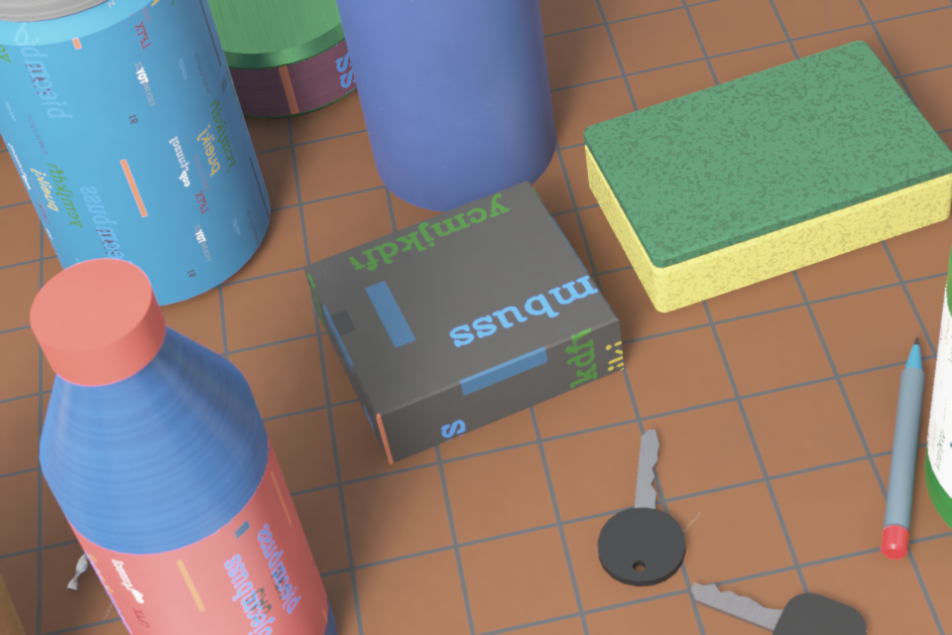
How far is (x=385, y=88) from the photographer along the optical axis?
1.994ft

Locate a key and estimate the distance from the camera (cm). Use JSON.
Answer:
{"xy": [643, 531], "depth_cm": 53.7}

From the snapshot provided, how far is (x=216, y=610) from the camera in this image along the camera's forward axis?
0.464 metres

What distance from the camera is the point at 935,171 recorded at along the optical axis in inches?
23.15

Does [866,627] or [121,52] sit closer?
[866,627]

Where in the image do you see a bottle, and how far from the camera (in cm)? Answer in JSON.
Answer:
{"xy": [168, 467], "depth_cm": 42.4}

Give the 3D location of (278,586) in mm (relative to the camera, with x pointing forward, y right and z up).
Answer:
(476, -56, -76)

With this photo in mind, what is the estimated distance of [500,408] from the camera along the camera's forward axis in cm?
57.3

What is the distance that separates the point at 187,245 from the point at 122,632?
144 millimetres

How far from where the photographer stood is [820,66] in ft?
2.062

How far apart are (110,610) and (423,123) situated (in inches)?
8.02

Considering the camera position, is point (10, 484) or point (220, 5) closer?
point (10, 484)

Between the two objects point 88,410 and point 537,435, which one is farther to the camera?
point 537,435

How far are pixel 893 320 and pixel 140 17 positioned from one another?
27.3 centimetres

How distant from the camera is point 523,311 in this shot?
57.2cm

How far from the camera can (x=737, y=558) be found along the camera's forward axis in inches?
20.86

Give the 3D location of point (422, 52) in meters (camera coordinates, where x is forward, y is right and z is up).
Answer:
(0.587, -0.018, 0.092)

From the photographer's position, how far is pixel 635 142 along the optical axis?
0.615 metres
